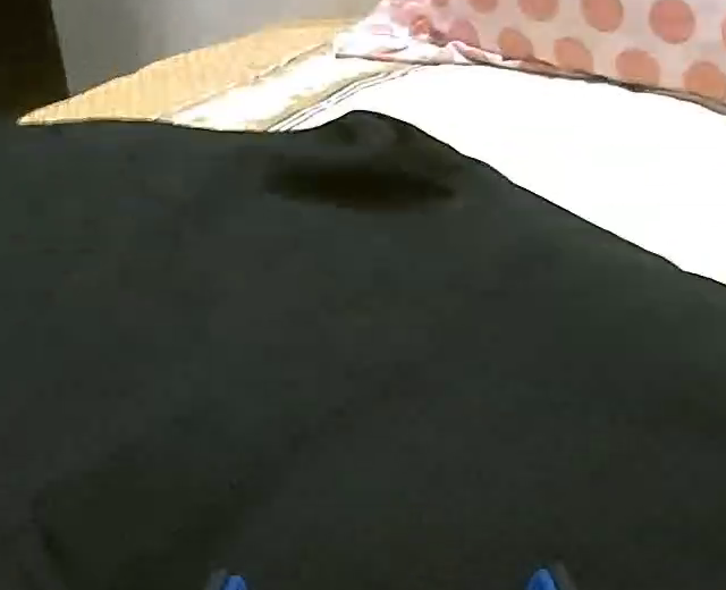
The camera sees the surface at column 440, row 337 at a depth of 0.183 metres.
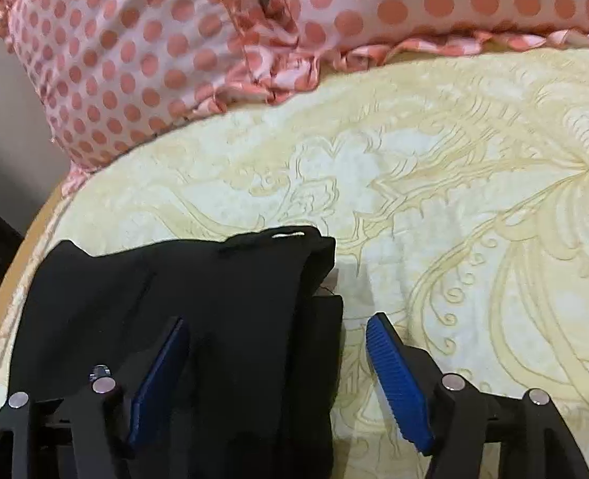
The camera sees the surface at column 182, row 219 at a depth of 0.253 metres.
